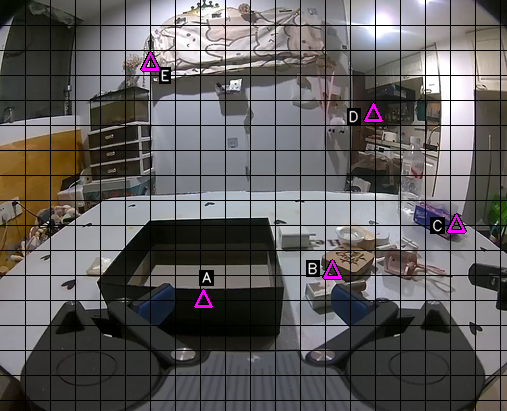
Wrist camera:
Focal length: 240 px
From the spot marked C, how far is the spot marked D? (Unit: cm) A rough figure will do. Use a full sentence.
The real-world distance between the spot marked C and the spot marked D is approximately 338 cm.
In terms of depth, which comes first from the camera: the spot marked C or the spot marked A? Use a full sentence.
Out of the spot marked C and the spot marked A, closest to the camera is the spot marked A.
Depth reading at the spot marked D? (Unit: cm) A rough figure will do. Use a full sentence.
The scene depth at the spot marked D is 296 cm.
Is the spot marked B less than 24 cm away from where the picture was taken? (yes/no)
No.
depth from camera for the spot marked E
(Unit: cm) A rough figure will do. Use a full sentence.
The distance between the camera and the spot marked E comes out to 102 cm.
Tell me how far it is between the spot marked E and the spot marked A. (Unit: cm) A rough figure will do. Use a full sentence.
The real-world distance between the spot marked E and the spot marked A is approximately 142 cm.
